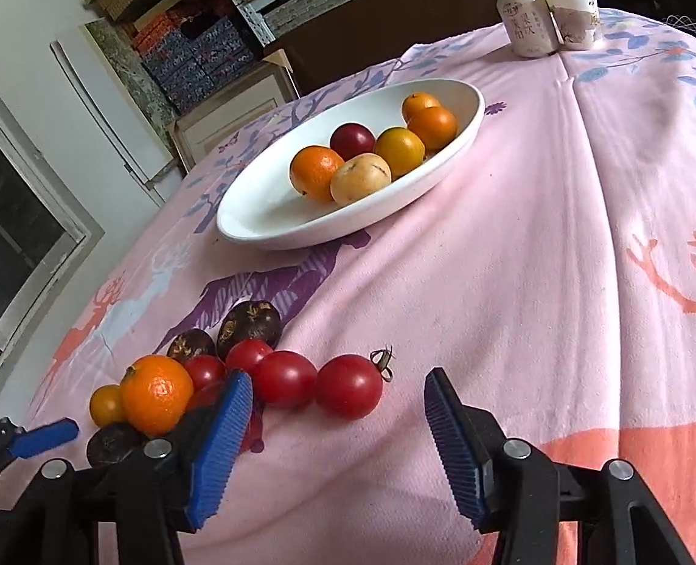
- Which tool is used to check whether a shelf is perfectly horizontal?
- A spirit level
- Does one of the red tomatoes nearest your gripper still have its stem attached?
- Yes, the rightmost tomato still has its stem.
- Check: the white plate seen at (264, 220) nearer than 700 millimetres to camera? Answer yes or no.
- yes
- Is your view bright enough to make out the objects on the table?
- Yes, it's well lit
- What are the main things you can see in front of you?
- Small round fruits, tomatoes, a white dish, a patterned tablecloth
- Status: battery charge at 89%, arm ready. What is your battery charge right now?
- 89%
